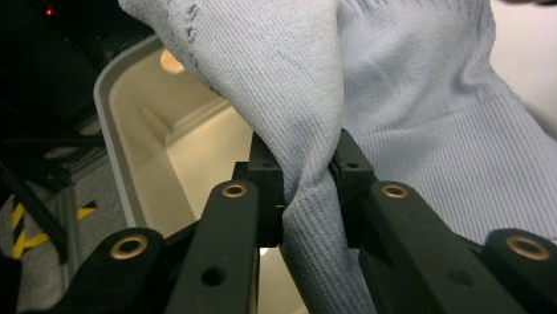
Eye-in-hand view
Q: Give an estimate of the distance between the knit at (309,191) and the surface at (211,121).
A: ~23.4 cm
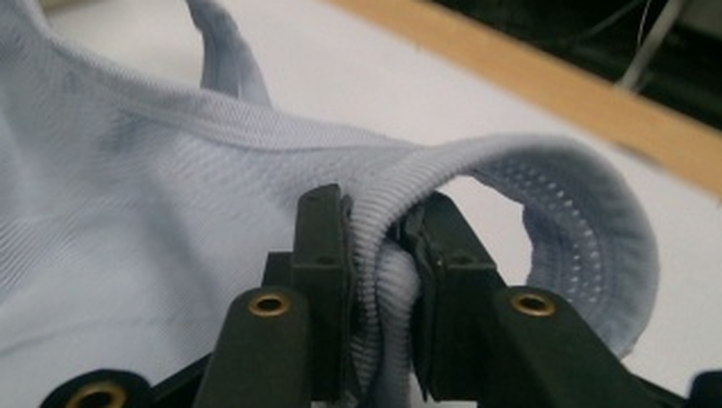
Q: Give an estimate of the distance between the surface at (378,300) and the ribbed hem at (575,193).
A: ~4.7 cm
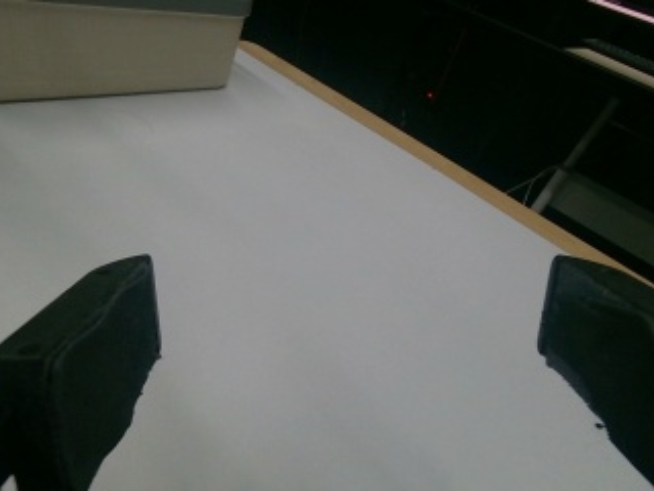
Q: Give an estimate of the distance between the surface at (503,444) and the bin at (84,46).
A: ~38.2 cm
